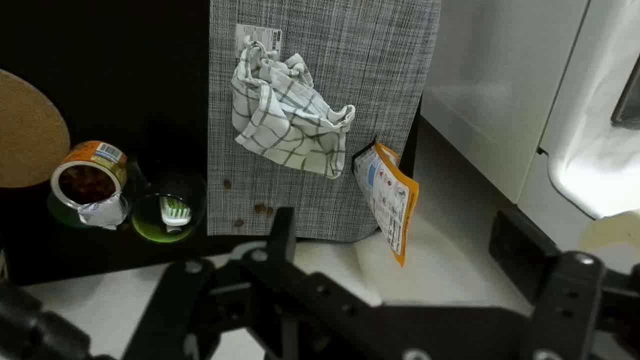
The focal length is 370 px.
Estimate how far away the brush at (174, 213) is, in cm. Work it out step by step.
Actual size ≈ 4.3 cm
Opposite edges: (160, 215), (191, 211)
Apparent size = sqrt((191 - 160)^2 + (215 - 211)^2) = 31 px
Depth = focal length * actual size / apparent size = 370 * 4.3 / 31 = 51.3 cm
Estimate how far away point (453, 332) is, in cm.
8.6
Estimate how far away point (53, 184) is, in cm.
50.0
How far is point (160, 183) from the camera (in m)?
0.497
